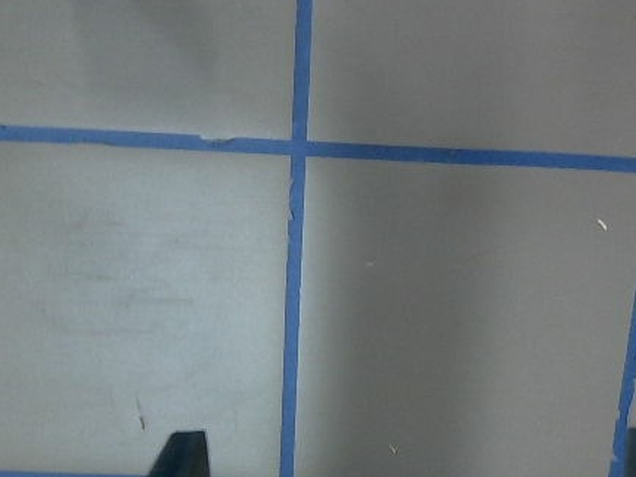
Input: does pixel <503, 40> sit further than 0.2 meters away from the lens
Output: yes
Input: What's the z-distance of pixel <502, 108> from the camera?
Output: Pixel <502, 108> sits about 44.1 centimeters away.
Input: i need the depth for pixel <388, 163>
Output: Depth: 44.9 centimeters.
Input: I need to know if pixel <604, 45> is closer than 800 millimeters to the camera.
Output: yes
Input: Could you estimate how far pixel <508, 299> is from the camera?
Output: Roughly 46.1 centimeters.
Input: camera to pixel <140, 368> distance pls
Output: That's 47.8 centimeters.
